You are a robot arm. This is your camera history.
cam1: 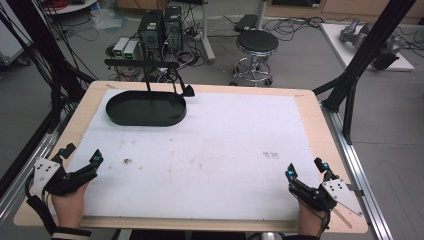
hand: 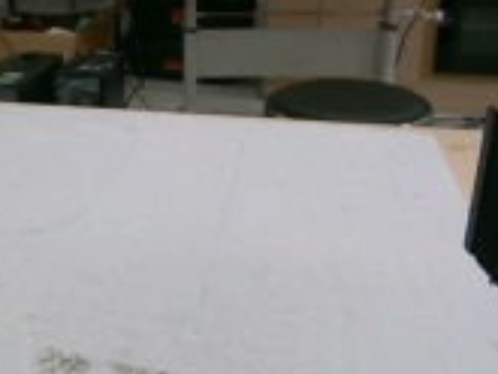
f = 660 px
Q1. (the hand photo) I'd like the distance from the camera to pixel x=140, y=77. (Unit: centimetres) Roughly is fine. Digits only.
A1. 289

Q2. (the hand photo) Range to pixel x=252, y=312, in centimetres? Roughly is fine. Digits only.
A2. 27

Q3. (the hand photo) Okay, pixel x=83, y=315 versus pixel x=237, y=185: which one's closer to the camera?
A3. pixel x=83, y=315

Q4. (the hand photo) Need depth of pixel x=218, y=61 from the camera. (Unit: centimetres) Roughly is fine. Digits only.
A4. 191

